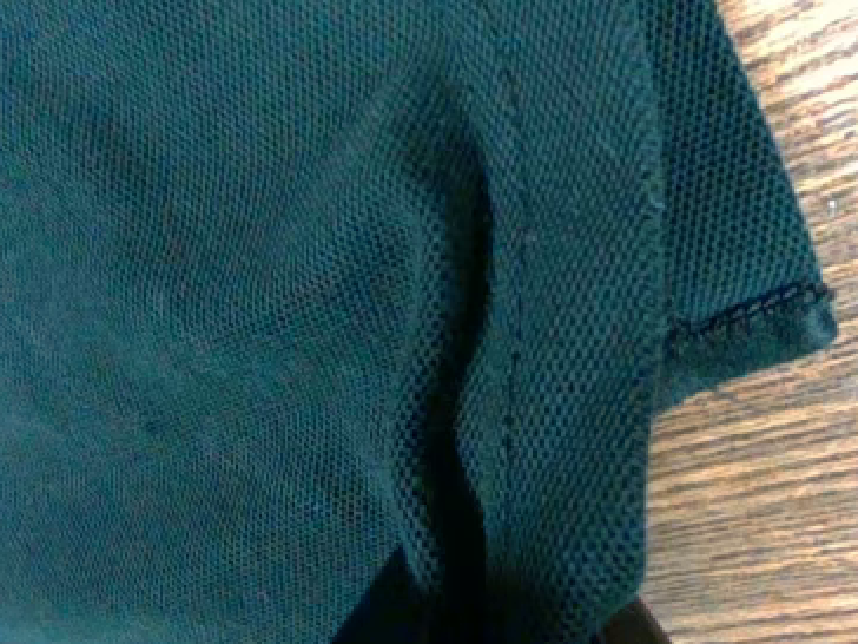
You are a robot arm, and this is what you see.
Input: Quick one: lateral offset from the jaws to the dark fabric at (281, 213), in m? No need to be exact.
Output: It comes to 0.03m to the left.
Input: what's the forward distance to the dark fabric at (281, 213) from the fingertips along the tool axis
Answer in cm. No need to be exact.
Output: Around 1cm forward.
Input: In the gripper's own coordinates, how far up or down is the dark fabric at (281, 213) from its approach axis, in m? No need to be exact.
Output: You'd move 0.04m up.
